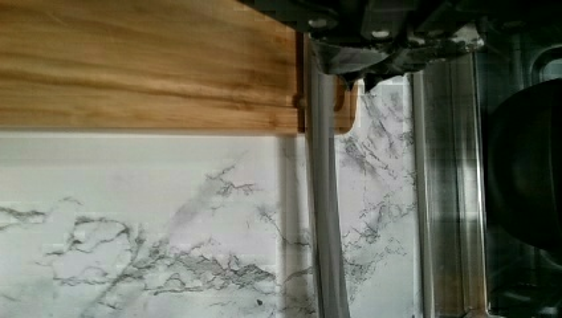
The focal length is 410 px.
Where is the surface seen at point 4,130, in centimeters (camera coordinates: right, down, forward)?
(-10.2, -0.9, 14.8)

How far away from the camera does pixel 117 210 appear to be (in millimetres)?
177

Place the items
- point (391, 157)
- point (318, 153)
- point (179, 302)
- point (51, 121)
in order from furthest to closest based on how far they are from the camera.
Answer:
point (391, 157)
point (318, 153)
point (179, 302)
point (51, 121)

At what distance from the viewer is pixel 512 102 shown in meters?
0.39

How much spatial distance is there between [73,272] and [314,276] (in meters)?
0.12

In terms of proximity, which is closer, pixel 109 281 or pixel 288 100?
pixel 109 281

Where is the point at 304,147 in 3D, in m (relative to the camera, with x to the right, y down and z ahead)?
(0.011, -0.005, 0.267)

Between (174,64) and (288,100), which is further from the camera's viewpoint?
(288,100)

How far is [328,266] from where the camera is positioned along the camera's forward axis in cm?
21.9

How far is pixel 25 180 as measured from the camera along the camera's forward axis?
0.15 meters

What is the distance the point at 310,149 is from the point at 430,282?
0.712ft

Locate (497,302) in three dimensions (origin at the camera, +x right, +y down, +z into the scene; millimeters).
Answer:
(187, 132, 365)

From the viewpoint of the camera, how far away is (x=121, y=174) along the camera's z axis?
7.04 inches

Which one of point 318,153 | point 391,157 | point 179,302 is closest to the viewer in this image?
point 179,302

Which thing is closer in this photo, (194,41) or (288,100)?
(194,41)

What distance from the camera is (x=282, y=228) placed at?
248 millimetres

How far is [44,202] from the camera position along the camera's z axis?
0.16 m

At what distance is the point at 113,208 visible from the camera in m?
0.17

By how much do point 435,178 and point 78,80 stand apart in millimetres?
311

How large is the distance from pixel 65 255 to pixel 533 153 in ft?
1.15

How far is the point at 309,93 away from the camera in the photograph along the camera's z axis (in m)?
0.23

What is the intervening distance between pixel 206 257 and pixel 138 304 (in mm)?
39

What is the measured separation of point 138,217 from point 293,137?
0.365 feet
